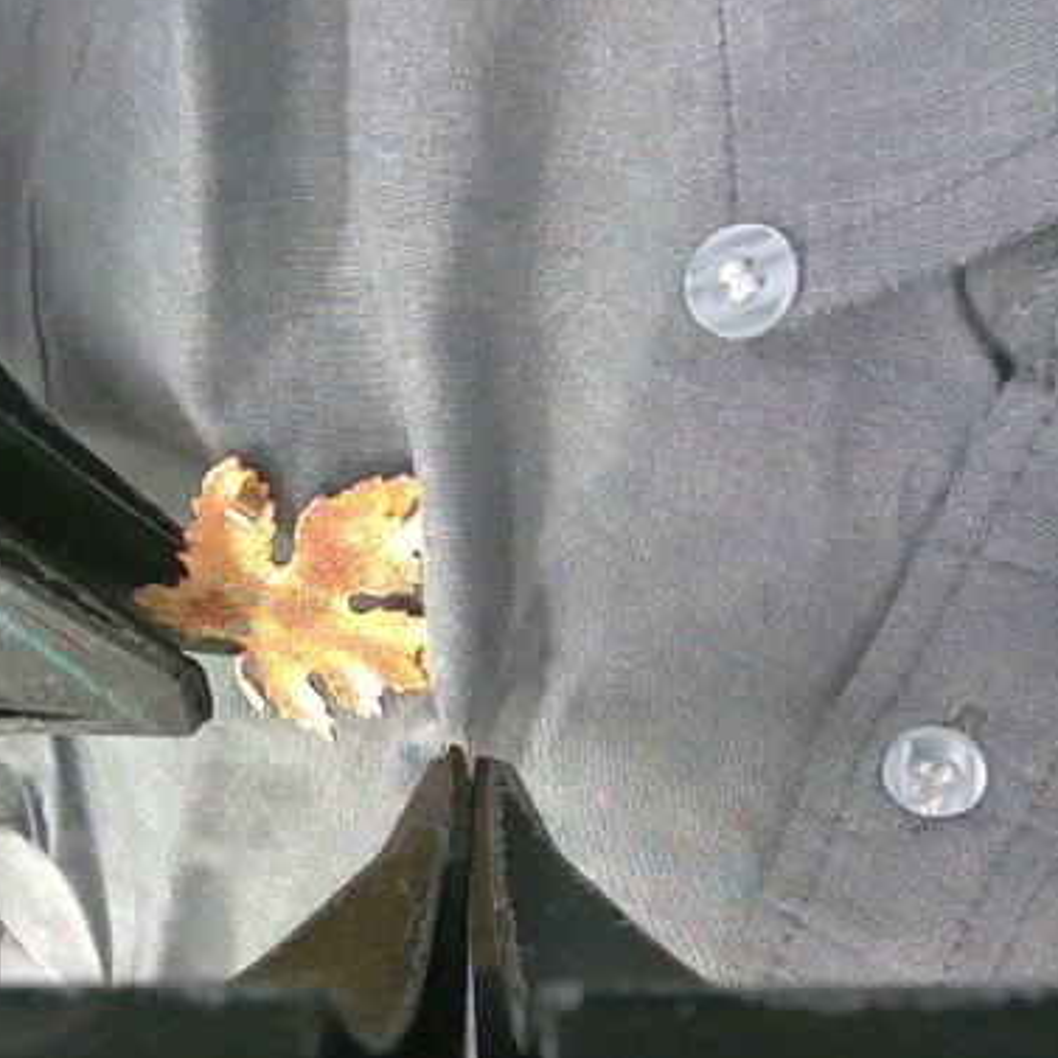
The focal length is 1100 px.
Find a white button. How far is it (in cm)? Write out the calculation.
Pixel: (933, 770)
Endpoints: (885, 771), (986, 771)
Apparent size = 986 - 885 = 101 px
Real size ~ 1.1 cm
Distance = focal length * real size / apparent size = 1100 * 1.1 / 101 = 12.0 cm
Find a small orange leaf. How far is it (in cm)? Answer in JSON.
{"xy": [284, 613], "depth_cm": 16.8}
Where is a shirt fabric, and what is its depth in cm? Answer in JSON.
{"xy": [335, 220], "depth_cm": 15.0}
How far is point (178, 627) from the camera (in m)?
0.171
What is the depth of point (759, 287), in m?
0.114
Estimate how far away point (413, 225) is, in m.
0.134
